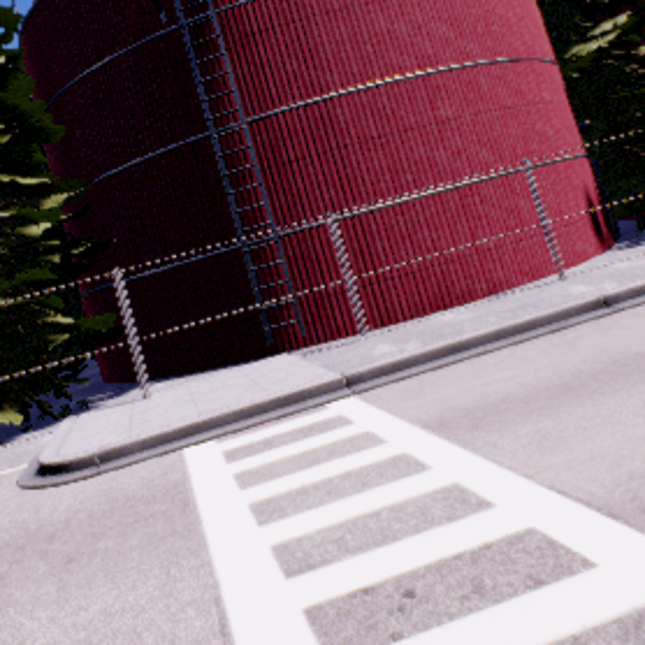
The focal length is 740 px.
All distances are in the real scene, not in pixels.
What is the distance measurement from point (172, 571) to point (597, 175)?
73.6 ft

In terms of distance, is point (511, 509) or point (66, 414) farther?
point (66, 414)

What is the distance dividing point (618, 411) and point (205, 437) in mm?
6278

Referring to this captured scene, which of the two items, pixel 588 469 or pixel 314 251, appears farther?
pixel 314 251

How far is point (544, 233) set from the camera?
1895 centimetres

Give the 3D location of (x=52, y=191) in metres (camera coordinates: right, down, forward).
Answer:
(-7.47, -3.61, 19.53)

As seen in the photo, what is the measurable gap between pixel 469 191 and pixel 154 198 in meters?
8.50

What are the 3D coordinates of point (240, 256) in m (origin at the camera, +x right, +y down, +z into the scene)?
(-2.20, -1.81, 19.44)

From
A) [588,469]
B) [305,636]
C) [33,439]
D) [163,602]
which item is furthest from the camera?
[33,439]

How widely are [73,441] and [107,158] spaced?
32.1 ft

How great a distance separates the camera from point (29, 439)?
53.3ft

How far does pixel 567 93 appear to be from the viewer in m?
26.0

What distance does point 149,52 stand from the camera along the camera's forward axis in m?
19.1

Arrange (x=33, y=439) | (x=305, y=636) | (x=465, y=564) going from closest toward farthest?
(x=305, y=636) < (x=465, y=564) < (x=33, y=439)

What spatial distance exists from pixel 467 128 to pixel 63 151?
12361 mm

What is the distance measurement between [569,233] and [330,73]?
26.7ft

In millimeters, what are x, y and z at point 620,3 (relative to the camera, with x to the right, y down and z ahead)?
(10671, -11520, 26295)

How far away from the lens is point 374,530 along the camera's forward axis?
7.01 metres

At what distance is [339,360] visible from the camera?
53.1 ft

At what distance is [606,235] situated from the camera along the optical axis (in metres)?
23.5

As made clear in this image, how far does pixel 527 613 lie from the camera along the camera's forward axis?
513 cm

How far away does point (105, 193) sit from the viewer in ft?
69.2

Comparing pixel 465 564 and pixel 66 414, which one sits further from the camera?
pixel 66 414
